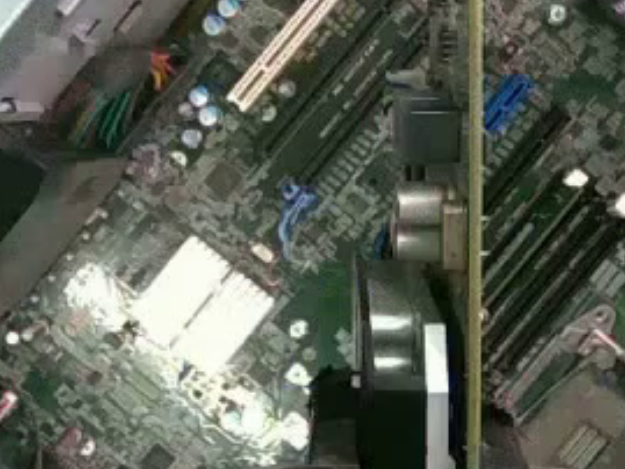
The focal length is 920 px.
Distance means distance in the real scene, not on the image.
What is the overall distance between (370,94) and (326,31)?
1.22 inches

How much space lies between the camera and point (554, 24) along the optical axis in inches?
14.21

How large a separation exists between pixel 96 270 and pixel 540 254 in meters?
0.181

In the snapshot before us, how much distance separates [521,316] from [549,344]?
17 millimetres

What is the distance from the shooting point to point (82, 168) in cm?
33.3

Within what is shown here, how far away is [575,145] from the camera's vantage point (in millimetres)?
368

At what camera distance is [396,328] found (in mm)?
129

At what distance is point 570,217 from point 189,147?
15.8 centimetres

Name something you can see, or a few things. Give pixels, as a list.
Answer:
- gpu (468, 89)

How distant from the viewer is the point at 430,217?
0.140 m

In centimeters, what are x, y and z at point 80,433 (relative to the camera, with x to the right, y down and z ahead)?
(-9.5, 8.0, 39.0)

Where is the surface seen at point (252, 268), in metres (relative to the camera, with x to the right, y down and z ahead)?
(-0.024, 0.013, 0.380)

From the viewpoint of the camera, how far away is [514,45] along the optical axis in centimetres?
36.3

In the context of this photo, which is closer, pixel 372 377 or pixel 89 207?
pixel 372 377

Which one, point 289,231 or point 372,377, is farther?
point 289,231

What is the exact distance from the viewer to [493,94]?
14.43 inches

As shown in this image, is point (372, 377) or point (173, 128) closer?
point (372, 377)

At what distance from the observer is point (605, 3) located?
352 millimetres
